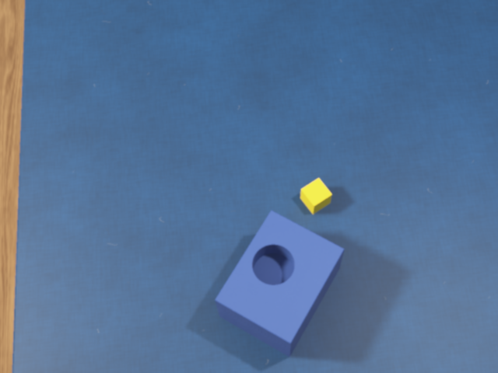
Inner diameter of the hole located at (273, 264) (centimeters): 3.6
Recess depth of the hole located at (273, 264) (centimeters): 2.3
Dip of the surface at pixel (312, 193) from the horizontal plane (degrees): 0
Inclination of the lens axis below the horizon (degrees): 65
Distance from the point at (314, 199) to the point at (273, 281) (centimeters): 9.2
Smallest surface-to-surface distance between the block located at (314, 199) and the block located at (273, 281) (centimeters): 3.5
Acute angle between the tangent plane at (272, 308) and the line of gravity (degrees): 90
